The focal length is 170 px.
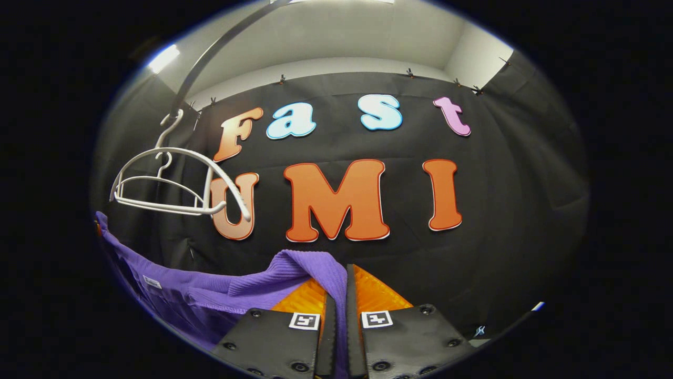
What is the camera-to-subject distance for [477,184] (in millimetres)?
585

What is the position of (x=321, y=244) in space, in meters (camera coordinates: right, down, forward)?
(-0.063, 0.220, 0.618)

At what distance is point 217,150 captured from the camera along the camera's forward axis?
28.35 inches

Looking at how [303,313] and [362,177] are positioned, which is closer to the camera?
[303,313]

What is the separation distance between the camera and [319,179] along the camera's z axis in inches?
25.20

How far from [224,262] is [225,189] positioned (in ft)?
1.466

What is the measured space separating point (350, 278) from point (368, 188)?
1.736 ft

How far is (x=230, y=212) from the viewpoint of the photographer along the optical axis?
2.225 feet

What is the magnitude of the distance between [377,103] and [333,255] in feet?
2.555

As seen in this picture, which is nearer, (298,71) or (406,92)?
(406,92)

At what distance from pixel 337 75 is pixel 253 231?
1.043m

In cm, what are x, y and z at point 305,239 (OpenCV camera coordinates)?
(-12.7, 19.9, 62.4)

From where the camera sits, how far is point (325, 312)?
0.068 metres

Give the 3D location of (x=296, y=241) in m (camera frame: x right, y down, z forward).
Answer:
(-0.165, 0.215, 0.629)

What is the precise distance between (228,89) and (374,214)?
2.094 m

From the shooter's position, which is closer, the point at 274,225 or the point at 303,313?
the point at 303,313

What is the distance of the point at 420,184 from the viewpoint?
0.607m

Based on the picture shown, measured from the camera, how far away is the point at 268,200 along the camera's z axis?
2.166 feet

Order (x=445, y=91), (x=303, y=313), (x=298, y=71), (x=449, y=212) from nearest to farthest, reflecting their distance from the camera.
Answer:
1. (x=303, y=313)
2. (x=449, y=212)
3. (x=445, y=91)
4. (x=298, y=71)

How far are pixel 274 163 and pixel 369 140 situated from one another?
1.353 feet

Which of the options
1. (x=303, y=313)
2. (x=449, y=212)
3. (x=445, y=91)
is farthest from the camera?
(x=445, y=91)

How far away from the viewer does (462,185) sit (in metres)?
0.591

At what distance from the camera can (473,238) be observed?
0.559 metres
